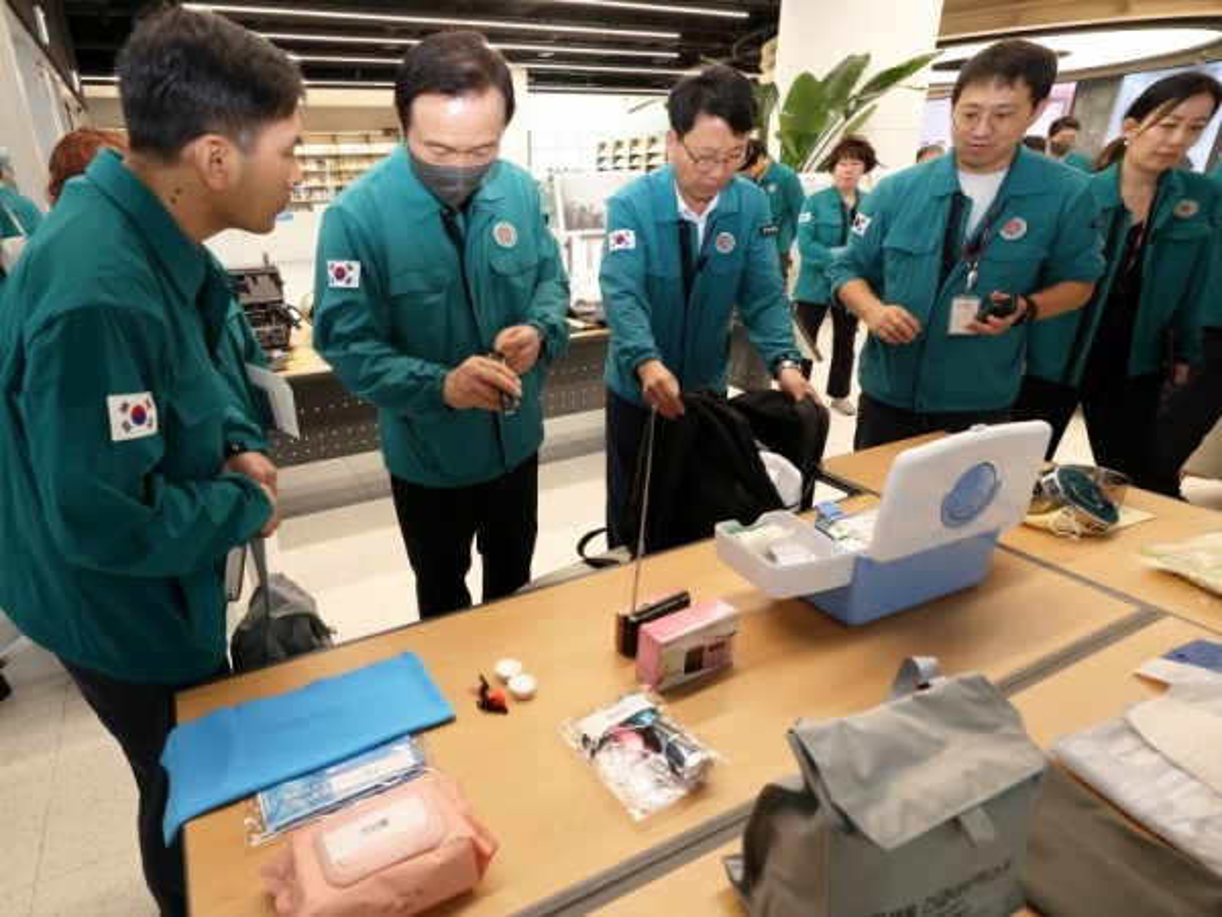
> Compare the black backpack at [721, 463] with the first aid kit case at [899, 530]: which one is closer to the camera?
The first aid kit case
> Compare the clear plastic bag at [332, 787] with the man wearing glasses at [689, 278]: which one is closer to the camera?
The clear plastic bag
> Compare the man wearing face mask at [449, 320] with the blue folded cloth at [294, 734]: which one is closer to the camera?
The blue folded cloth
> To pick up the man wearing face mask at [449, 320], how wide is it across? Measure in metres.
0.433 m
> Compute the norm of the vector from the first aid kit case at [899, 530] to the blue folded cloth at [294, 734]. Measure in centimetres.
79.1 cm
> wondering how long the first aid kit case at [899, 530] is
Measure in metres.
0.432 m
